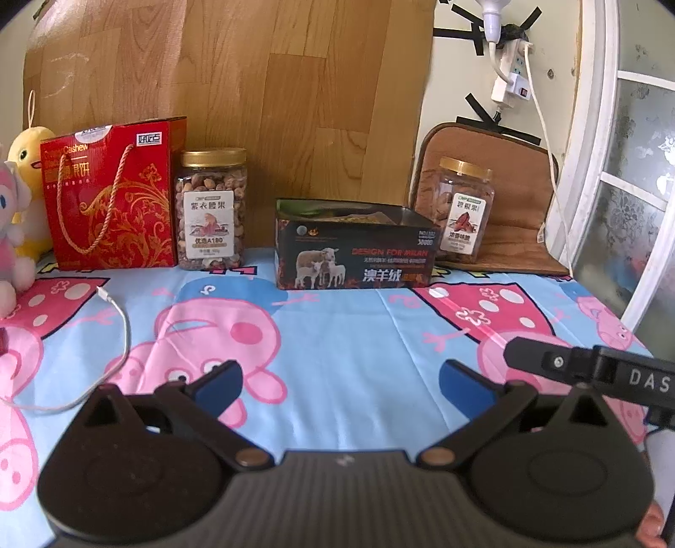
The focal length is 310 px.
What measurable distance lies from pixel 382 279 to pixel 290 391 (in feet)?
0.634

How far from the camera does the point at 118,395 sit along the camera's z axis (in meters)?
0.071

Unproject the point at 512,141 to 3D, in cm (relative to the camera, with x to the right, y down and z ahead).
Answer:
(32.0, -28.4, 48.9)

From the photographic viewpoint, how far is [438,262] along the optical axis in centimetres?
46.9

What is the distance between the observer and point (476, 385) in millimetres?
105

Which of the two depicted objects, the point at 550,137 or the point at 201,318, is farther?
the point at 550,137

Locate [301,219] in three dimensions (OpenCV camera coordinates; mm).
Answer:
(-44, -73, 317)

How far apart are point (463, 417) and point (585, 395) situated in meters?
0.164

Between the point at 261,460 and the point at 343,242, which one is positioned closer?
the point at 261,460

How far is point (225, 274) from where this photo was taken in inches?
14.33

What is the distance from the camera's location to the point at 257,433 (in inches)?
7.28

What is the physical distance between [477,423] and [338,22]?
512 mm

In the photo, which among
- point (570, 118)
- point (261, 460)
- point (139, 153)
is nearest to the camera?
point (261, 460)

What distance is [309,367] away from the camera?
0.806 feet

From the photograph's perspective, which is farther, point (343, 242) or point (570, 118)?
point (570, 118)

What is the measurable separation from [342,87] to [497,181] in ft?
1.092

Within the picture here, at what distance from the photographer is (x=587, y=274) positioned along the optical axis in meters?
0.573

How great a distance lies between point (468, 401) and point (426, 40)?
0.532 meters

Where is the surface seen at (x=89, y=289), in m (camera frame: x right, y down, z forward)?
(-0.300, 0.000, 0.280)

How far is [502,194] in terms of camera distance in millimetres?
543

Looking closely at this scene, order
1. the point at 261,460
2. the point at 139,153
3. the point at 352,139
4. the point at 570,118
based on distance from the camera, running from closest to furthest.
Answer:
the point at 261,460 → the point at 139,153 → the point at 352,139 → the point at 570,118

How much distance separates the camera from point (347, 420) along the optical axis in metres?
0.205

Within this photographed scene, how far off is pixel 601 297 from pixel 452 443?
2.354ft
